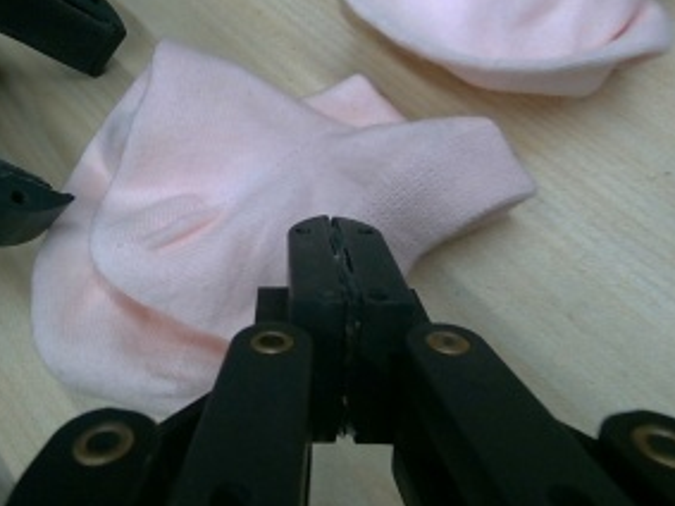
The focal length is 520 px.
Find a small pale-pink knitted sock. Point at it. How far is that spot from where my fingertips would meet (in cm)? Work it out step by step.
Where the fingertips would meet: pixel (326, 259), depth ~ 11.2 cm
Small pale-pink knitted sock: pixel (220, 161), depth ~ 12.5 cm
Forward = object depth - fingertip depth = 12.5 - 11.2 = 1.3 cm
Right of the fingertips ~ -2.4 cm
Down from the fingertips ~ -2.3 cm
Distance = sqrt(forward**2 + right**2 + down**2) = sqrt(1.3**2 + (-2.4)**2 + (-2.3)**2) = 3.6 cm
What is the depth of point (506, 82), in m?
0.121
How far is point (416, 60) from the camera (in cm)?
14.0
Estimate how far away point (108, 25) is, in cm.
14.8
